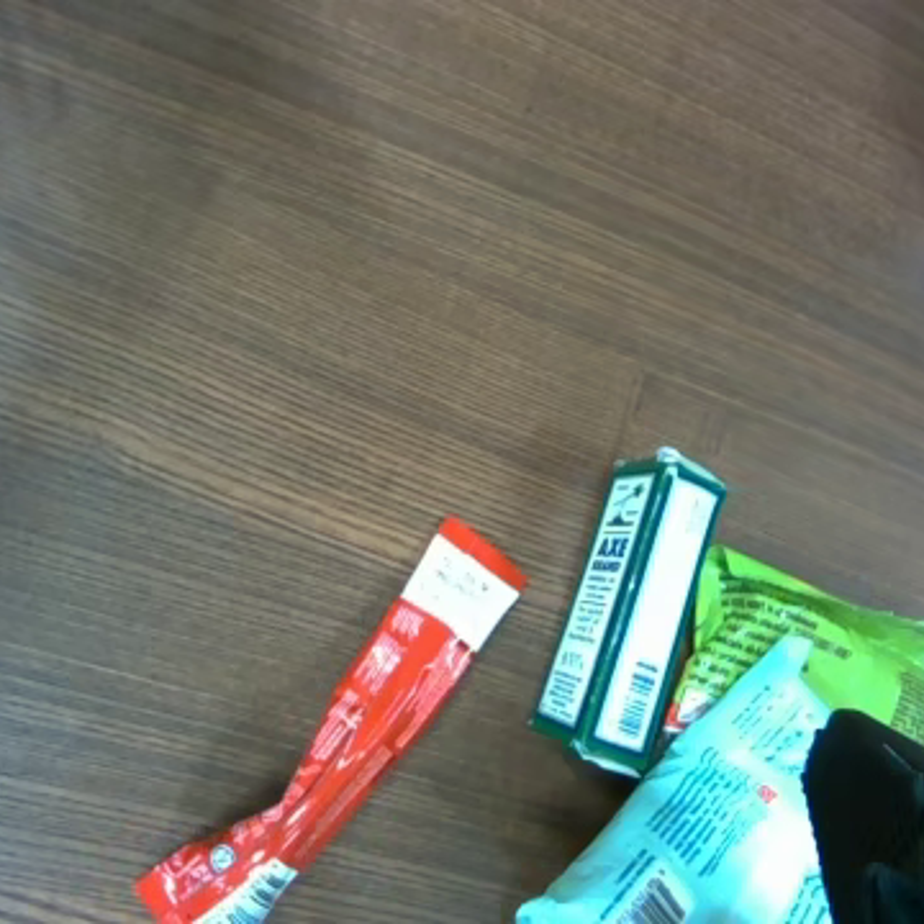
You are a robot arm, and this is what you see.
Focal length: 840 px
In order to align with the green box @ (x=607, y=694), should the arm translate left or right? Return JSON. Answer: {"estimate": "right"}
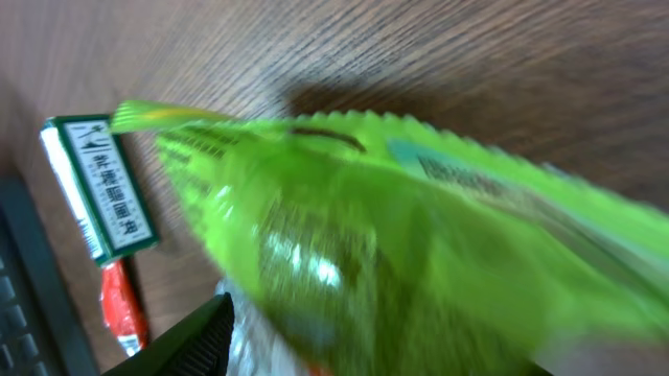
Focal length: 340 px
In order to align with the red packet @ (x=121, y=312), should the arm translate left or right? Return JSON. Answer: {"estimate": "left"}
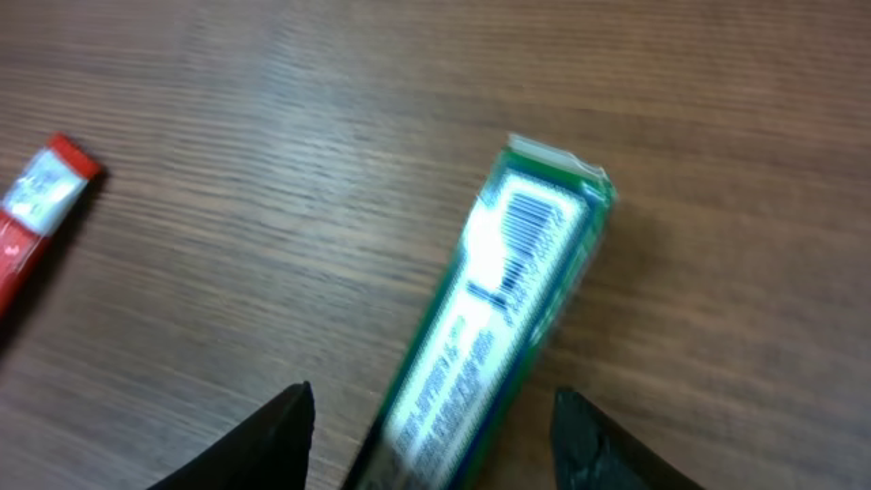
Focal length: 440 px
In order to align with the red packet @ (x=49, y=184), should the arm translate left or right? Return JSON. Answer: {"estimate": "left"}
